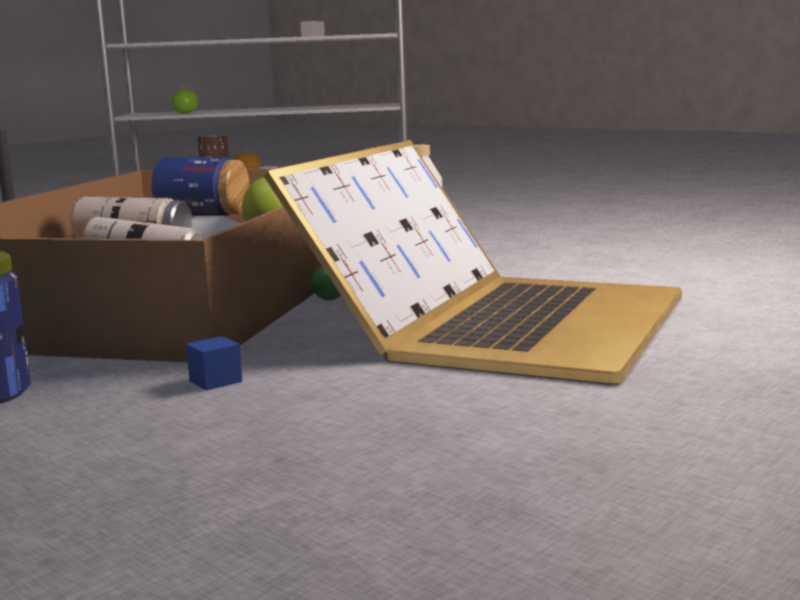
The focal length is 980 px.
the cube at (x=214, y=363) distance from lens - 86.1 centimetres
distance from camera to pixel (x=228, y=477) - 67.7 centimetres
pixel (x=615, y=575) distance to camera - 53.1 centimetres
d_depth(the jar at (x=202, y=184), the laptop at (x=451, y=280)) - 21.1 centimetres
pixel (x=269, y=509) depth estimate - 62.6 centimetres
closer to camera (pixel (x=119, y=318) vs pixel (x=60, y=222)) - pixel (x=119, y=318)
